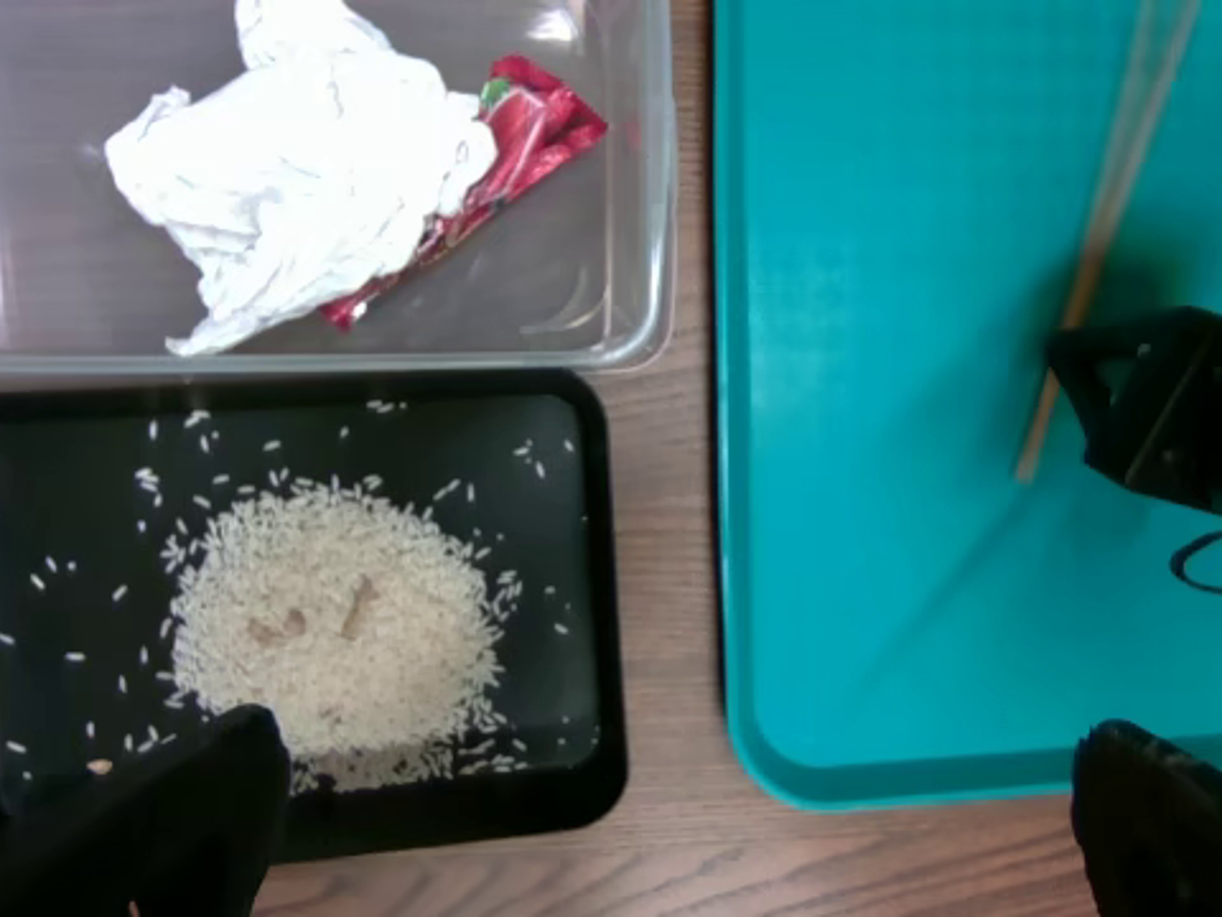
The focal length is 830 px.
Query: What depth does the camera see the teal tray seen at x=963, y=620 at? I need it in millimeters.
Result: 389 mm
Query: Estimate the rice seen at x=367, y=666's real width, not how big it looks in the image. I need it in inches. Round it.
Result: 5 in
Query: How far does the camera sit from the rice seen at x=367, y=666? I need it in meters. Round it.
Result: 0.35 m
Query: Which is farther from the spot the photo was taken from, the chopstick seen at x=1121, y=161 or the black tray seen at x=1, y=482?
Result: the chopstick
